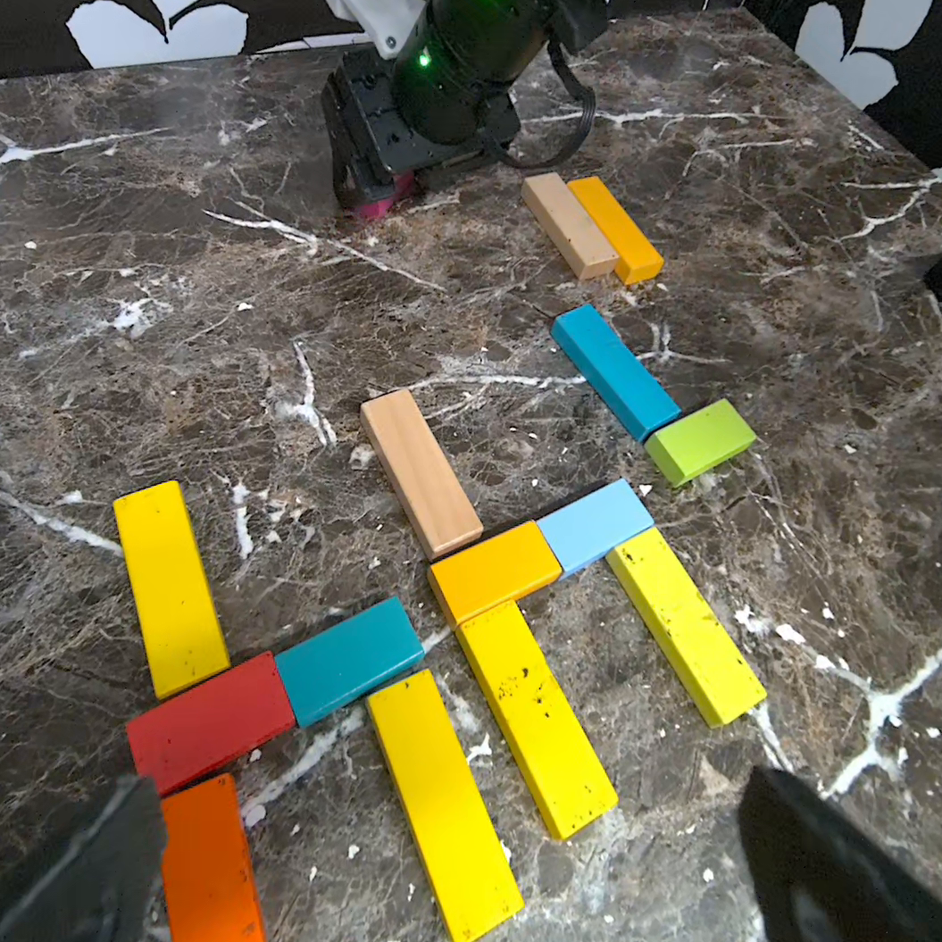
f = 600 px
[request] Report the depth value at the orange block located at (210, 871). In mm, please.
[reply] 219 mm
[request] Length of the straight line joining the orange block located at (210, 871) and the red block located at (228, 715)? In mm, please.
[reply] 50 mm
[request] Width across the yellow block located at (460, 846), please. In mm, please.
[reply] 29 mm
